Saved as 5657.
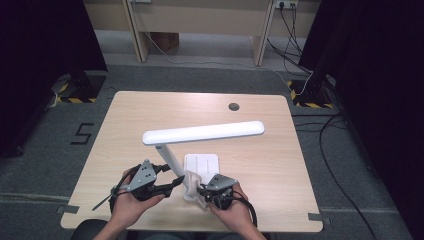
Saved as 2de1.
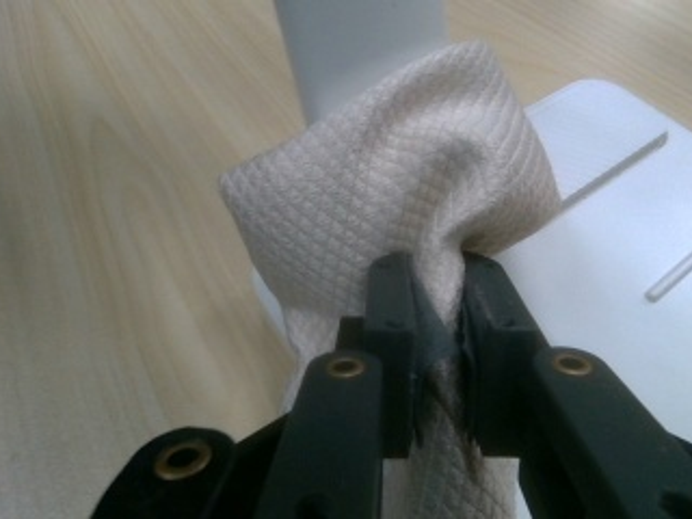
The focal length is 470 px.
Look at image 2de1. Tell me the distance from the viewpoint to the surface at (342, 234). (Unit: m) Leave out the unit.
0.095
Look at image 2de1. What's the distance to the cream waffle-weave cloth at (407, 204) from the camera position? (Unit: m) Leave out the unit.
0.092
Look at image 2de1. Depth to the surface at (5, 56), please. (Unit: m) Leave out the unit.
0.248
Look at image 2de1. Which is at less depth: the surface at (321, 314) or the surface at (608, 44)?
surface at (321, 314)
